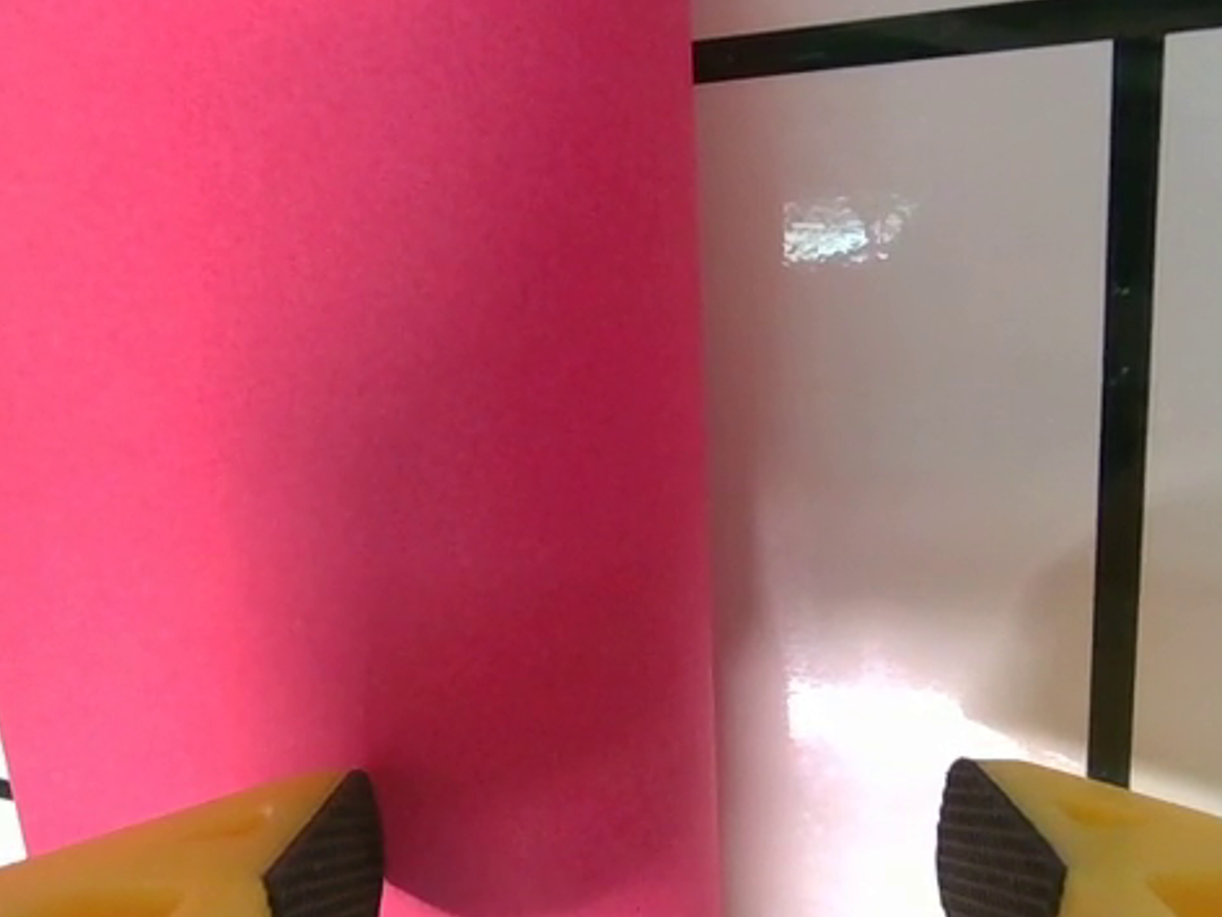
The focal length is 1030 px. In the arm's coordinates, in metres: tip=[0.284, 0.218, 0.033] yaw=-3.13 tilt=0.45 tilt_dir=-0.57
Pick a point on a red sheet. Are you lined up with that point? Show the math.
Red sheet: pixel (283, 112)
Spot straight below the gripper: (714, 736)
Gap right in the picture ≈ -0.039 m
Gap up in the picture ≈ 0.064 m
Picture right, in the arm's axes = (cos(yaw), sin(yaw)) = (cos(-3.13), sin(-3.13)) = (-1.000, -0.012)
Picture up, in the arm's axes = (-sin(yaw), cos(yaw)) = (0.012, -1.000)
Move = gap right · picture right + gap up · picture up = -0.039 · (-1.000, -0.012) + 0.064 · (0.012, -1.000) = (0.040, -0.064) m
Goal = tip + move = (0.284, 0.218) + (0.040, -0.064) = (0.324, 0.154) m
Distance to move = √(0.040² + (-0.064)²) = 0.075 m
Lined up (within 0.02 m)? 0.075 ≥ 0.02, so no
